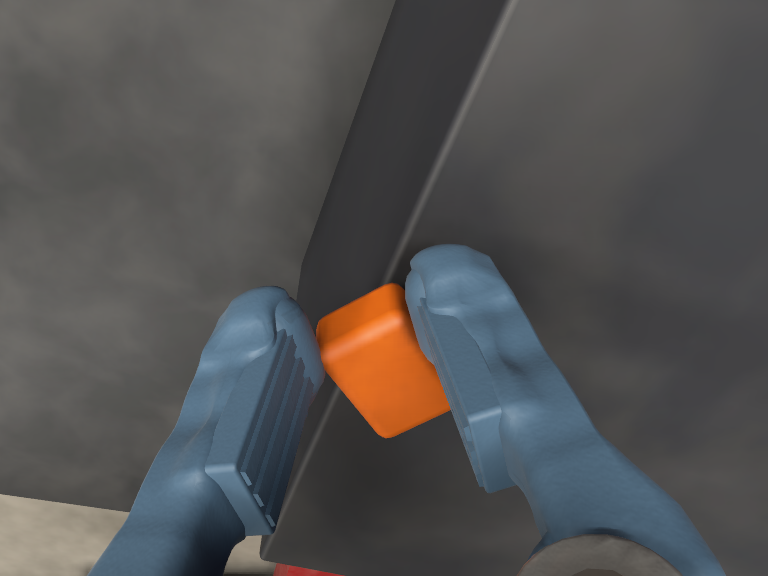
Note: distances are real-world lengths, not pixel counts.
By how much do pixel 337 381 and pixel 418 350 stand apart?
17 mm

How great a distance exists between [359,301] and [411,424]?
2.8 cm

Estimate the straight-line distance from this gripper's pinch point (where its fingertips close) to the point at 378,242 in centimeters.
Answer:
2.9

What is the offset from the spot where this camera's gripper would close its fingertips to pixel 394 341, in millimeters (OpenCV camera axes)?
(6, 4, -3)

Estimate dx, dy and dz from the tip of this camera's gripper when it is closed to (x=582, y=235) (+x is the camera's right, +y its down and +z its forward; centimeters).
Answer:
(4.3, -1.6, 0.5)

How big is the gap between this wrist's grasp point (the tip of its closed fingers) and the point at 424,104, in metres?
0.051

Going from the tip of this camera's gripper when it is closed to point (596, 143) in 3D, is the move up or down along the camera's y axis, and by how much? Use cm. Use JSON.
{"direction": "up", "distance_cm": 3.2}

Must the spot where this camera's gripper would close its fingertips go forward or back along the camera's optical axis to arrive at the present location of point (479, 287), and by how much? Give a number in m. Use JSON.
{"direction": "back", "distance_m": 0.018}

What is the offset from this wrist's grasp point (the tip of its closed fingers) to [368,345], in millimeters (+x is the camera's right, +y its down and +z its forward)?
(1, 5, -3)

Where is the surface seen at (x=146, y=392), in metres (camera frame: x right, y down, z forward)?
(-0.133, 0.059, 0.363)

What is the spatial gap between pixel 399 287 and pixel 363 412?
2.6 cm

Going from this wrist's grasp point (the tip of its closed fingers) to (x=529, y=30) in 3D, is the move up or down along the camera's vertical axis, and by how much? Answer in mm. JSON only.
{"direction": "up", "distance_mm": 48}

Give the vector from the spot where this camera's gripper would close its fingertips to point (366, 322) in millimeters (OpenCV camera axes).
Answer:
(1, 1, -3)

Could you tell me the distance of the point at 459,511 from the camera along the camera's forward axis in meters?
0.176

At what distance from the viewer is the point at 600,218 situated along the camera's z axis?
12.6 centimetres

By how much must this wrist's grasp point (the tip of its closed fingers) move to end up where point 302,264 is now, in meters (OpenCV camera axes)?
(-0.035, -0.017, 0.188)

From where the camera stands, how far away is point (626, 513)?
0.069 m

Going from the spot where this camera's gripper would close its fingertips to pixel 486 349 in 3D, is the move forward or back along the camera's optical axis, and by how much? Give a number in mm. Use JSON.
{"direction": "back", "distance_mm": 28}

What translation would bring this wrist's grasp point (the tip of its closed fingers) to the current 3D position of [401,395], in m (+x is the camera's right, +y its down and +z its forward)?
(0.007, 0.016, 0.004)

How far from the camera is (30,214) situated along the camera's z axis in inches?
11.78
